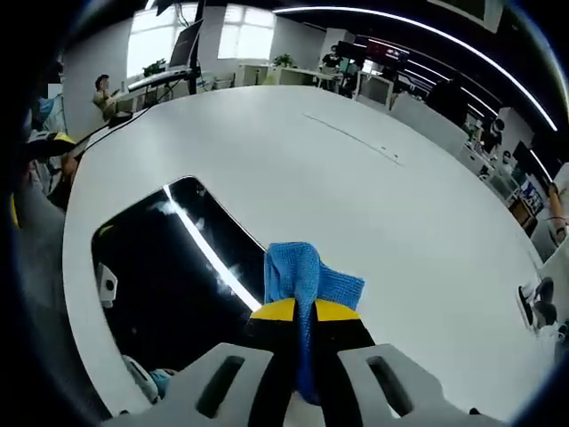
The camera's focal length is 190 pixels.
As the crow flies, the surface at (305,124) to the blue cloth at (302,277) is 14.9 inches.
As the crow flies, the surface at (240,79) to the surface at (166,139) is 186.9 inches.
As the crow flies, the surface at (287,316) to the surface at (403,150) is 19.9 inches.
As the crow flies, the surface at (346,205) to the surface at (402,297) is 4.8 inches.
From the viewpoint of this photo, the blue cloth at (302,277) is 4.5 inches away.
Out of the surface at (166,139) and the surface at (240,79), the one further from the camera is the surface at (240,79).
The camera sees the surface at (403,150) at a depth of 16.7 inches.
